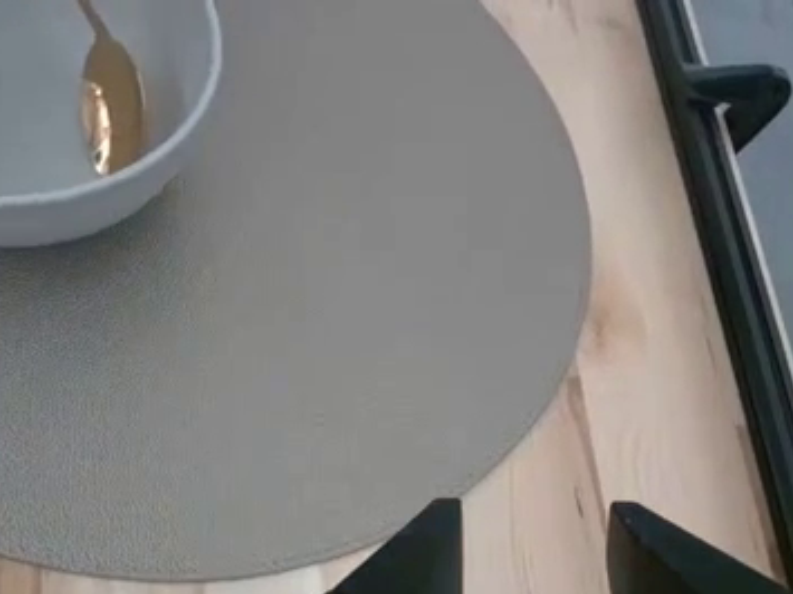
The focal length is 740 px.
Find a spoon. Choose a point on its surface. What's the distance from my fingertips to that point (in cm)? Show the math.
Where the fingertips would meet: at (542, 532), depth ~ 10.9 cm
Spoon: at (112, 92), depth ~ 31.4 cm
Ahead = object depth - fingertip depth = 31.4 - 10.9 = 20.5 cm
Right of the fingertips ~ -16.5 cm
Down from the fingertips ~ -15.5 cm
Distance = sqrt(ahead**2 + right**2 + down**2) = sqrt(20.5**2 + (-16.5)**2 + (-15.5)**2) = 30.5 cm
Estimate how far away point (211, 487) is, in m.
0.28
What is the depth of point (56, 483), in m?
0.27
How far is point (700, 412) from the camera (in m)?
0.38
